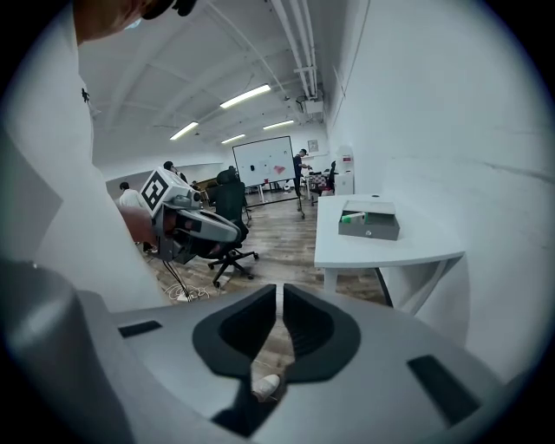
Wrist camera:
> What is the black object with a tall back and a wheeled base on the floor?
It is an office chair.
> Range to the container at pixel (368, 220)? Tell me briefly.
Measured from the camera, the container at pixel (368, 220) is 0.50 metres away.
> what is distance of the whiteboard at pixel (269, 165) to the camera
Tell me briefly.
The whiteboard at pixel (269, 165) lies at roughly 2.57 metres from the camera.
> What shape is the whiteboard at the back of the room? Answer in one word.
Rectangular
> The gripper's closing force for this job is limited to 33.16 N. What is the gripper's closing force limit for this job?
33.16 N
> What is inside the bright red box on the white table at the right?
The box on that table is grey, not red, and it has something green in it.
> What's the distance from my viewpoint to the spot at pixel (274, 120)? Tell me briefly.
The estimated depth of the spot at pixel (274, 120) from the camera is 4.41 metres.
